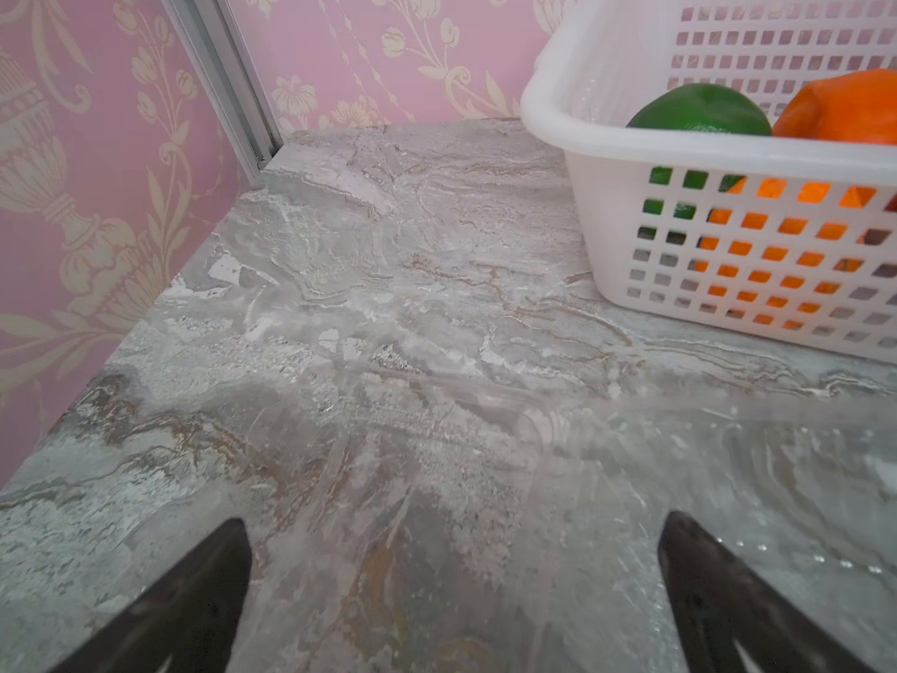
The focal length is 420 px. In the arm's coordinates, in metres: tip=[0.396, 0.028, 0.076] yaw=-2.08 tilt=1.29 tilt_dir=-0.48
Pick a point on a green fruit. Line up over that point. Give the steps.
Green fruit: pixel (711, 108)
Spot straight below the gripper: (476, 612)
Offset right in the image: about 0.125 m
Offset up in the image: about 0.170 m
Image right, in the arm's axes = (cos(yaw), sin(yaw)) = (cos(-2.08), sin(-2.08)) = (-0.487, -0.873)
Image up, in the arm's axes = (-sin(yaw), cos(yaw)) = (0.873, -0.487)
Move = offset right * image right + offset up * image up = 0.125 * (-0.487, -0.873) + 0.170 * (0.873, -0.487) = (0.088, -0.192) m
New position = tip + move = (0.396, 0.028) + (0.088, -0.192) = (0.484, -0.164) m
Length of the move = sqrt(0.088^2 + (-0.192)^2) = 0.211 m
Lined up before moving (within 0.02 m)? 0.211 >= 0.02, so no
